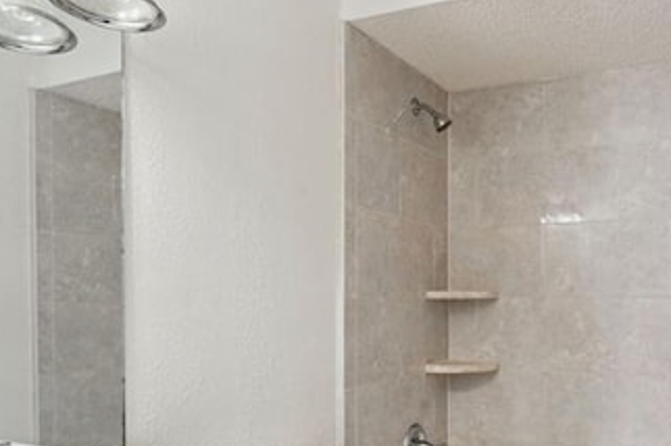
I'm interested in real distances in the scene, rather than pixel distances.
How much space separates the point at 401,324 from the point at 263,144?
914 millimetres

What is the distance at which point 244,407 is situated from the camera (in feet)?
5.57

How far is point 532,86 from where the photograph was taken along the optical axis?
2.65 metres

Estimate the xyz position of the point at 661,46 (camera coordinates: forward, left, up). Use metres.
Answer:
(2.19, -1.21, 0.66)

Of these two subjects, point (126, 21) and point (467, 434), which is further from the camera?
point (467, 434)

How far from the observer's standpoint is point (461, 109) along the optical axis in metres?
2.82

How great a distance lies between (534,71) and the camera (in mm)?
2536

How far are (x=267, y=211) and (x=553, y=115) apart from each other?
4.61ft

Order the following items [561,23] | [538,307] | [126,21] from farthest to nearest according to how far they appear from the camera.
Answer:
[538,307], [561,23], [126,21]

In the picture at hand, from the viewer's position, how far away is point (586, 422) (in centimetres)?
232

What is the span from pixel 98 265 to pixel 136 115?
1.15 feet

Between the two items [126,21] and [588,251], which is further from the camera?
[588,251]

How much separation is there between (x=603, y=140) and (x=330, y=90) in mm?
1145

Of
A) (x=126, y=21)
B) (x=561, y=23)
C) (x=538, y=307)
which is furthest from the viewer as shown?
(x=538, y=307)

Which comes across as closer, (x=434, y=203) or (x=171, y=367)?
(x=171, y=367)

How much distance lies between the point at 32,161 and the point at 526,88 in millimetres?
1975

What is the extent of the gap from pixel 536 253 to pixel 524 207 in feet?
0.69

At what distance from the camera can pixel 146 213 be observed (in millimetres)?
1529

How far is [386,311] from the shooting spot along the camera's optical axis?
7.49 feet

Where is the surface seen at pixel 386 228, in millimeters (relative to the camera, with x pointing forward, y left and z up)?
(2341, -203, -24)

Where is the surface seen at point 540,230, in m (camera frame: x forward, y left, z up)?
(2.54, -0.88, -0.03)

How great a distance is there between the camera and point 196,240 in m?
1.63

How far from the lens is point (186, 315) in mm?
1574
